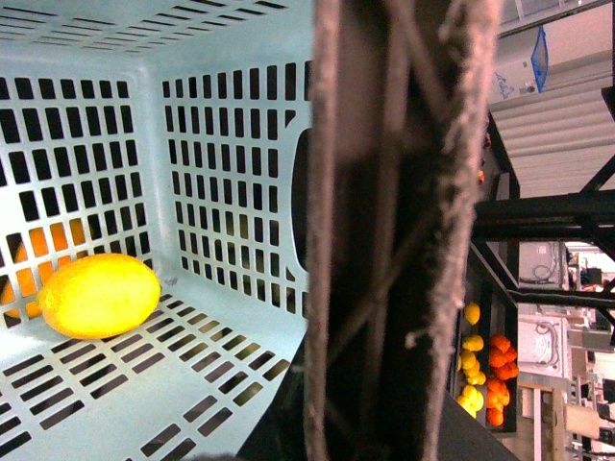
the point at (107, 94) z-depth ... 286 mm
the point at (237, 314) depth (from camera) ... 309 mm
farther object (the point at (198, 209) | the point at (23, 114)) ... the point at (198, 209)
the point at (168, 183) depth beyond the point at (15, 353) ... 62 mm
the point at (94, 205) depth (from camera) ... 292 mm
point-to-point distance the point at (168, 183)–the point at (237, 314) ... 125 mm
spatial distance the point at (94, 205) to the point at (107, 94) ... 84 mm
